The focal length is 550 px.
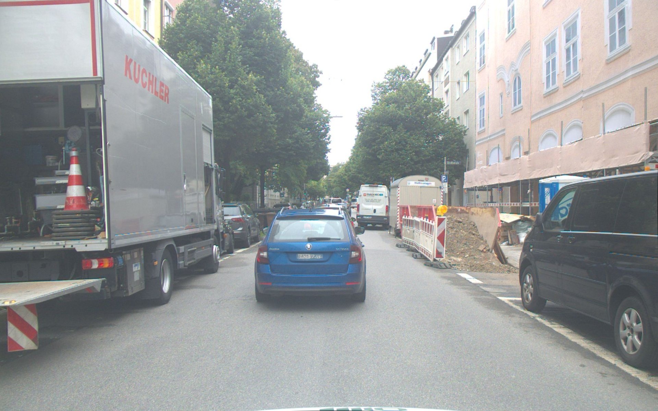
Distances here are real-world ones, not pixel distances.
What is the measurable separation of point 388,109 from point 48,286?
35.0m

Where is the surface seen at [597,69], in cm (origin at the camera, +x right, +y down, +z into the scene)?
(848, -409, 1786)

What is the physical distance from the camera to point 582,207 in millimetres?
7027

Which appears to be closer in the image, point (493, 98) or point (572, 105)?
point (572, 105)

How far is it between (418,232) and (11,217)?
1240 centimetres

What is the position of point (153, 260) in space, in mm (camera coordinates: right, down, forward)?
(-2675, 825, 8157)

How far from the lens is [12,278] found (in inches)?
265

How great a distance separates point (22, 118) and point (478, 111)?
91.8 ft

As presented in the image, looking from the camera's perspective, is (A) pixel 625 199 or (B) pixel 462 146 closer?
(A) pixel 625 199

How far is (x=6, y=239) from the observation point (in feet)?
23.6

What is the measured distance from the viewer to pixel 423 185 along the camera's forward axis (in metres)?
26.3

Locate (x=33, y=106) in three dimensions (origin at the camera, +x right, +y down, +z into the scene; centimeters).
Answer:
(-461, -141, 849)

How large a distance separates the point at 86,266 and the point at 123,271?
81cm

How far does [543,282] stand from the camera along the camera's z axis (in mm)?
8040

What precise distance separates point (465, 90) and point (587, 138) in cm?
2519

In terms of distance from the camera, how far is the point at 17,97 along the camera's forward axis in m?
8.42

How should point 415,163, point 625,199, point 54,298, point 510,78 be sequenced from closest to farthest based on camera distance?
point 54,298
point 625,199
point 510,78
point 415,163

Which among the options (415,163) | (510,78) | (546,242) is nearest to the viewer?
(546,242)

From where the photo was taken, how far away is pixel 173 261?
922 centimetres

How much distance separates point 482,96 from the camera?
105ft

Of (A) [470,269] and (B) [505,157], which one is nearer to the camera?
(A) [470,269]

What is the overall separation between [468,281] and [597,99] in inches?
378

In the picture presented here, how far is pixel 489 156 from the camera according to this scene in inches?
1197
